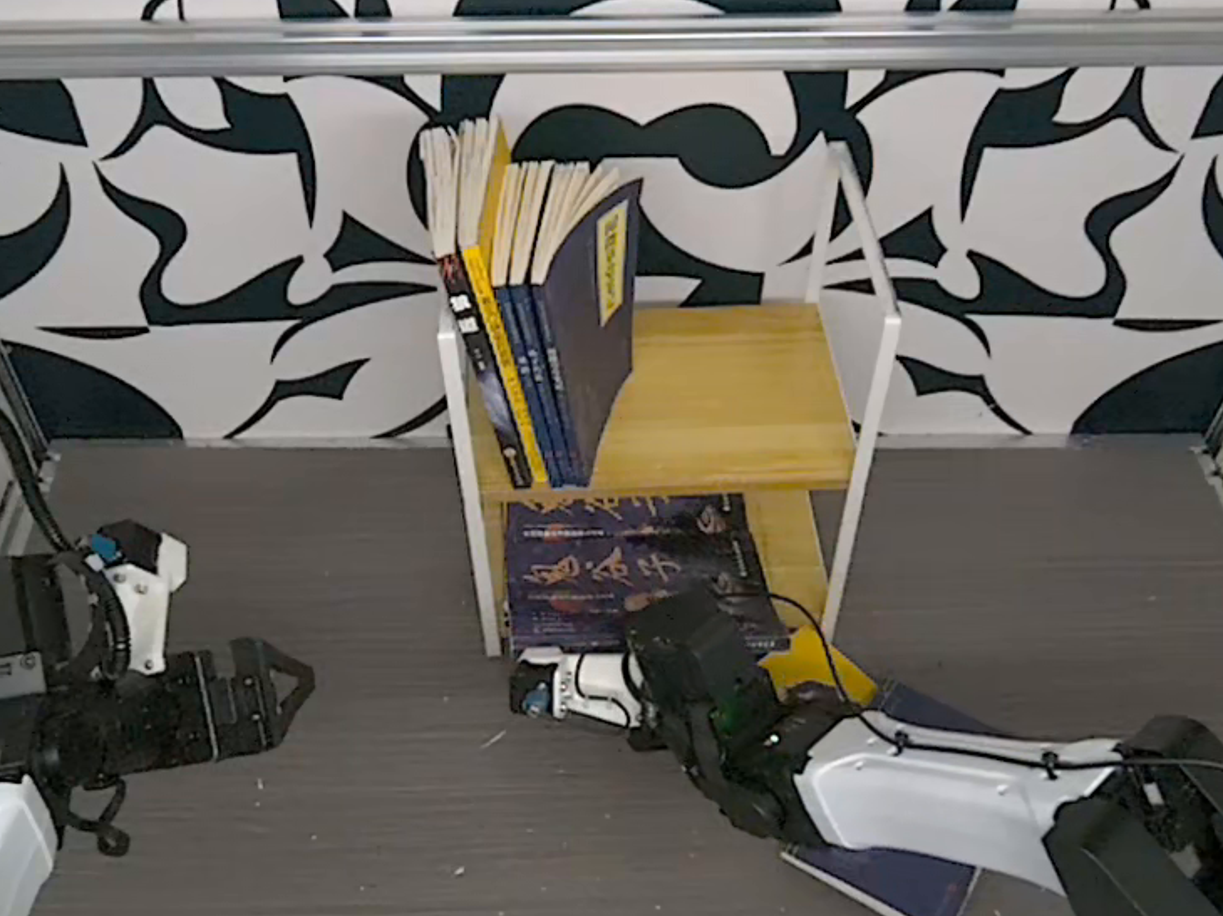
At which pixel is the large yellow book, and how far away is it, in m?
(479, 258), 0.778 m
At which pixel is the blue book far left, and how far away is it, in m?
(541, 233), 0.822 m
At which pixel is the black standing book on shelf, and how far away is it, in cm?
(449, 211), 79.2 cm
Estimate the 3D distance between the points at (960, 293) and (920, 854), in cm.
68.1
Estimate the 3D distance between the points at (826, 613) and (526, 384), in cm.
35.2
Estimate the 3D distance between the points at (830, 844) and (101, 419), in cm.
88.2
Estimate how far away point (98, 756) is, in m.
0.684
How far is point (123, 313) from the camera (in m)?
1.171
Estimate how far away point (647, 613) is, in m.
0.767
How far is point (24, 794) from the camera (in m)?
0.554
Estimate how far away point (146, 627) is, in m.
0.741
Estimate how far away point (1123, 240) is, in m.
1.123
